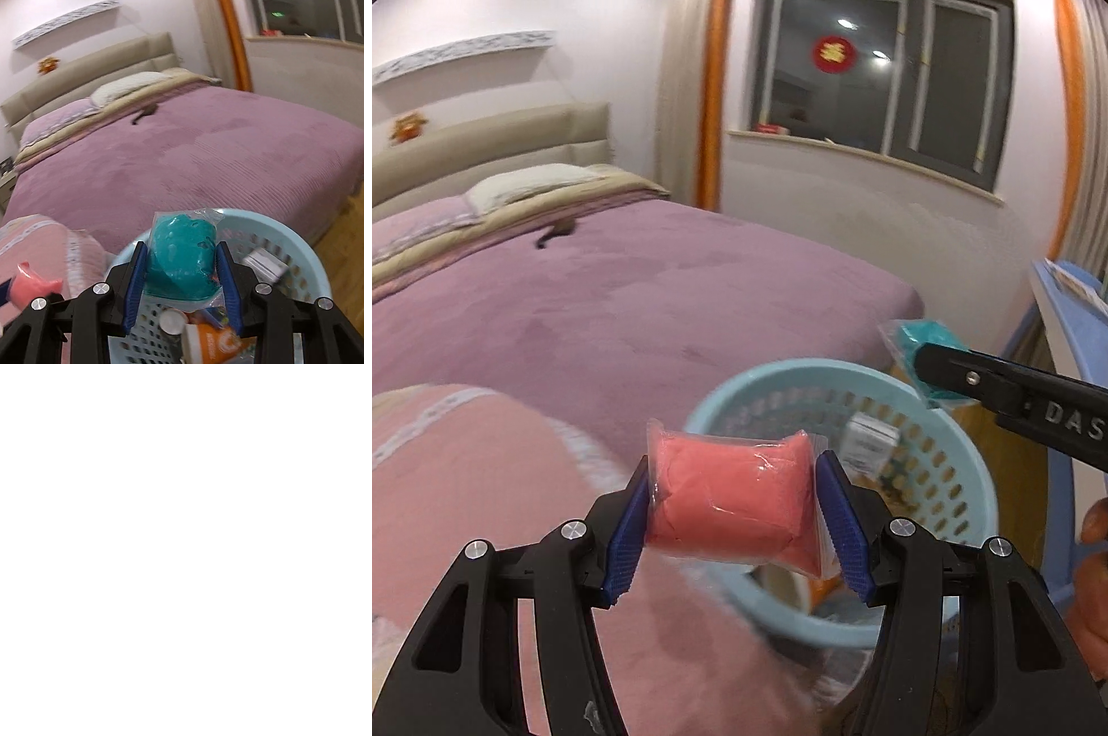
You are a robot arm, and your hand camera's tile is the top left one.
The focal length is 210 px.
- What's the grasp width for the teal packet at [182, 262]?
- About 1.4in.
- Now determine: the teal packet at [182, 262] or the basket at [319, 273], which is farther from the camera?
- The basket.
